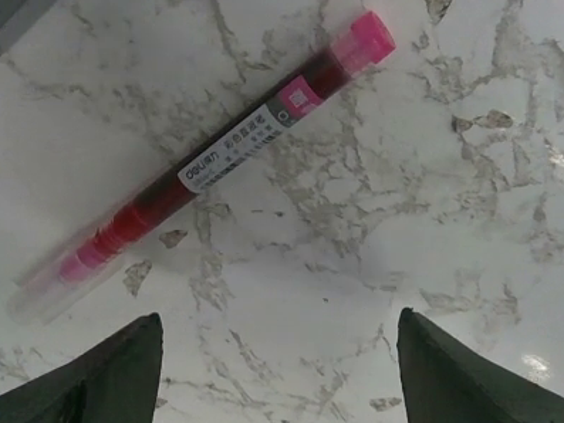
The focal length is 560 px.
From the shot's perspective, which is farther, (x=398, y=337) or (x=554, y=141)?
(x=398, y=337)

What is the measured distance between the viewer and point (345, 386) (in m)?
0.18

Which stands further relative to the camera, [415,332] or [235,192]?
[235,192]

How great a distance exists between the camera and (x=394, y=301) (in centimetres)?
16.0

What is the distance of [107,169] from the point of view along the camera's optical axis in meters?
0.15

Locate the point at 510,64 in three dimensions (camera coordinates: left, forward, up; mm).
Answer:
(-49, 120, 31)

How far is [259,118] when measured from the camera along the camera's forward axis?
12.7cm

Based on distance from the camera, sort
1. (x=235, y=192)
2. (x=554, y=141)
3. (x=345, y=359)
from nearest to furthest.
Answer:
(x=554, y=141), (x=235, y=192), (x=345, y=359)

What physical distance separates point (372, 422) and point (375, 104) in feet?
0.38

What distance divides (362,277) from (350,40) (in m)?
0.07

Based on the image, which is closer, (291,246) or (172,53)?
(172,53)

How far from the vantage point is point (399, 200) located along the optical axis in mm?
142

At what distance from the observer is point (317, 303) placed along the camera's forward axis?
16.4 centimetres

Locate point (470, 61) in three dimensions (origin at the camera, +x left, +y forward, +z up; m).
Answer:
(-0.040, 0.121, 0.032)

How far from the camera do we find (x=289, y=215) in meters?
0.15

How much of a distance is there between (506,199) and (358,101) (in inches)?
1.73

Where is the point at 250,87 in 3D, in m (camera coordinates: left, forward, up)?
(0.007, 0.133, 0.029)

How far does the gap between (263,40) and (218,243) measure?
0.193 ft

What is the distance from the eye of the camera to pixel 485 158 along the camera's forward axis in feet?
0.43

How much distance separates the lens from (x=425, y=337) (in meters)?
0.12

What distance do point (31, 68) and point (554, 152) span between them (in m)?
0.13

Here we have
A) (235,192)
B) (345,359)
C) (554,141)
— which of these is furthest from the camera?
(345,359)

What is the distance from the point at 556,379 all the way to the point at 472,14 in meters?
0.11
